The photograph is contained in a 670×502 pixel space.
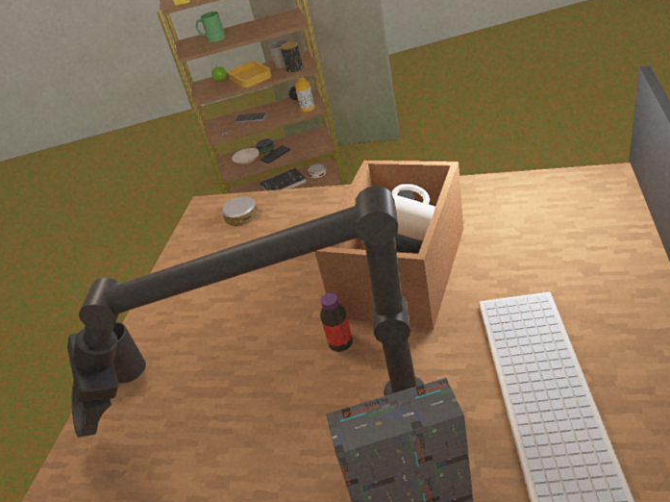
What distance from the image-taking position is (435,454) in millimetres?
782

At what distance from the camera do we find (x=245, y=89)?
2580 millimetres

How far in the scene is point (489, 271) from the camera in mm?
1227

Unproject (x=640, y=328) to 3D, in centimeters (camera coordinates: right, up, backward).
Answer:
(51.6, -13.0, -105.1)

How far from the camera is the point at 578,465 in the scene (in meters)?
0.871

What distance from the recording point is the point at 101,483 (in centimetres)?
101.8

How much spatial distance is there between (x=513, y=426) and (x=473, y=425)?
0.062 metres

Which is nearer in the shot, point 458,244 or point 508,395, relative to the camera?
point 508,395

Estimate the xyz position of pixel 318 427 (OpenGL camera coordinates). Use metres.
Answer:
(-0.027, -0.289, -1.021)

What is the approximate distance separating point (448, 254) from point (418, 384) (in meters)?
0.306

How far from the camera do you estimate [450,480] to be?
824 millimetres

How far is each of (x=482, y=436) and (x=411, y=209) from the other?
40.4cm

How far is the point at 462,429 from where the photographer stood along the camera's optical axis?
2.501 feet

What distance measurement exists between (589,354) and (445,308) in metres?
0.264

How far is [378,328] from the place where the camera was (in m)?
0.874

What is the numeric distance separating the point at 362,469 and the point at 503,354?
15.04 inches

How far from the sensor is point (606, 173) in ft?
4.592

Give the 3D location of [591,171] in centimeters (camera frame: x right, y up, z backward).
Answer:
(58.6, 18.1, -141.6)

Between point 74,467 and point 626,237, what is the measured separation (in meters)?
1.103
